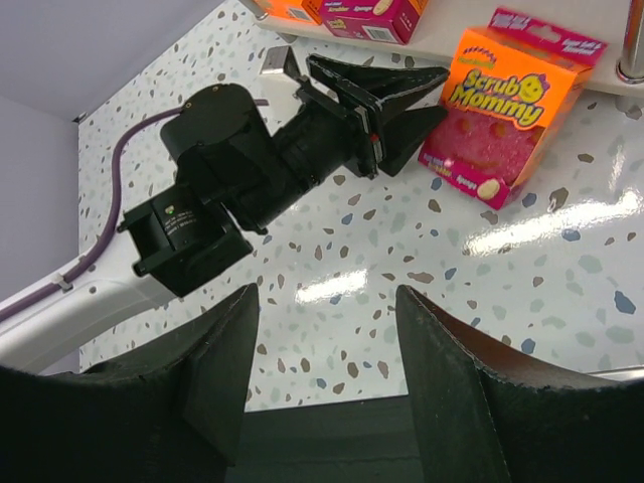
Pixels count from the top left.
The side offset from the fingertips to the magenta pack at [380, 20] works out to 0.05 meters to the right.
The side offset from the fingertips to the shelf board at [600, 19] works out to 0.23 meters to the right.
The camera sees the shelf board at a depth of 0.33 meters.
The forward offset of the magenta pack at [380, 20] from the gripper's fingertips along the gripper's pointing direction is 0.35 meters.
